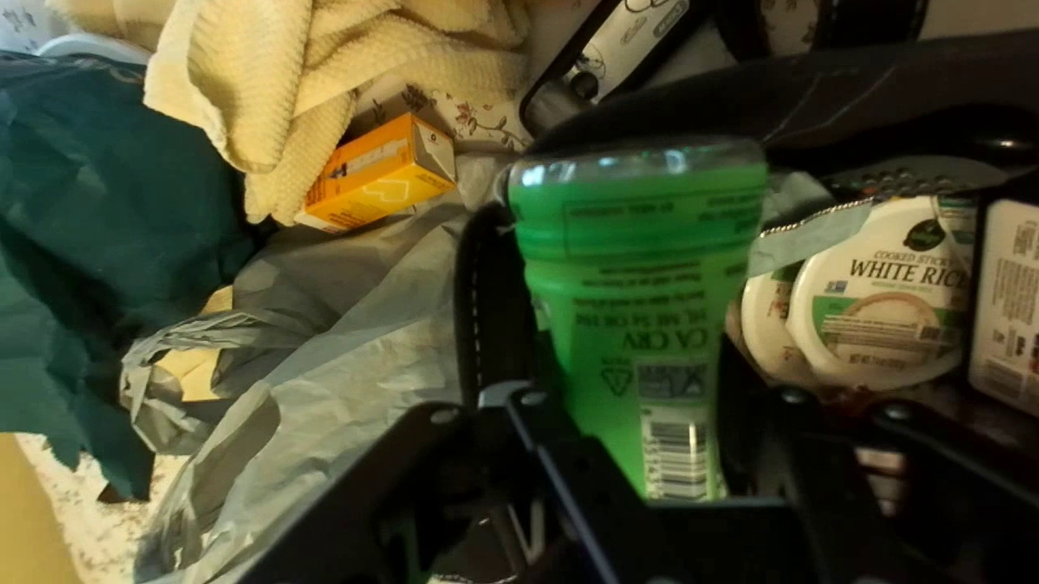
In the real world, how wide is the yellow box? Close to 6.0 cm.
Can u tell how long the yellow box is 12.4 cm.
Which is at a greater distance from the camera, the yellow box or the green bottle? The yellow box is the farther one.
